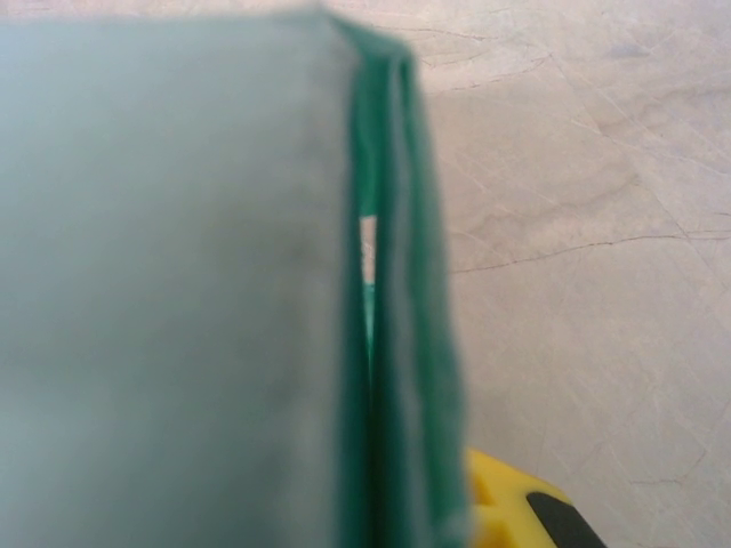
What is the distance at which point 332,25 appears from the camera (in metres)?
0.200

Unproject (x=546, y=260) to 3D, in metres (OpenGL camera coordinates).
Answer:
(0.062, 0.005, -0.149)

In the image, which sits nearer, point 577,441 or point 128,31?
point 577,441

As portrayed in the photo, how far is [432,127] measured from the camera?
0.174m

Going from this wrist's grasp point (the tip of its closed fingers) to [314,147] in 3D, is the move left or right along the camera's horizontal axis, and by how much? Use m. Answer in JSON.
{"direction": "left", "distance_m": 0.019}

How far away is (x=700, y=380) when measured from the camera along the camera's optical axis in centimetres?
12.9

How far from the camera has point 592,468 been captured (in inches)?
5.02

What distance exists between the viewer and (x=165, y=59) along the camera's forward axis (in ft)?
0.692

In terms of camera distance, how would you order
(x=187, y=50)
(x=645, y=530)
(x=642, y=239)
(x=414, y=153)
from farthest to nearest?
(x=187, y=50), (x=414, y=153), (x=642, y=239), (x=645, y=530)

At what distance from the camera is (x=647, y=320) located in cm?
13.7

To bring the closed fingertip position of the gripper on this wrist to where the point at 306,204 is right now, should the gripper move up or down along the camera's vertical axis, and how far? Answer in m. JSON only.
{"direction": "up", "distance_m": 0.061}

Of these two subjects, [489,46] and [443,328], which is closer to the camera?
[443,328]

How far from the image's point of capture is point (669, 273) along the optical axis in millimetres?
140

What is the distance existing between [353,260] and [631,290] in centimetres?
8.9

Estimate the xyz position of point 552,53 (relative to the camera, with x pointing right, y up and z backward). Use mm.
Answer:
(75, 87, -173)

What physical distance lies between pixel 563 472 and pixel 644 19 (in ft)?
0.548

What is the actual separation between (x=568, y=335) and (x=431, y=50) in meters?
0.126

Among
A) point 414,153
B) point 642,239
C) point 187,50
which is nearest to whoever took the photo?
point 642,239

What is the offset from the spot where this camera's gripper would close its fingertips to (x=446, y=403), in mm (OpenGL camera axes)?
(25, -5, -48)

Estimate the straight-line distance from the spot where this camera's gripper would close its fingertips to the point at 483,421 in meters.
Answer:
0.058

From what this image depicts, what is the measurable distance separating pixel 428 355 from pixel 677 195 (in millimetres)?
98

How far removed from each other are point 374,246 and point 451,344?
0.043 meters

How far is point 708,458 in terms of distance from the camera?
0.123 m

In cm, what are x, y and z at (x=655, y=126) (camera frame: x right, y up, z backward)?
(10.3, 5.2, -15.6)

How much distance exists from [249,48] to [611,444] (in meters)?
0.209

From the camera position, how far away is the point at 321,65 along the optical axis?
18.9 centimetres

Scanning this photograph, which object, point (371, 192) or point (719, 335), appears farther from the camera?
point (371, 192)
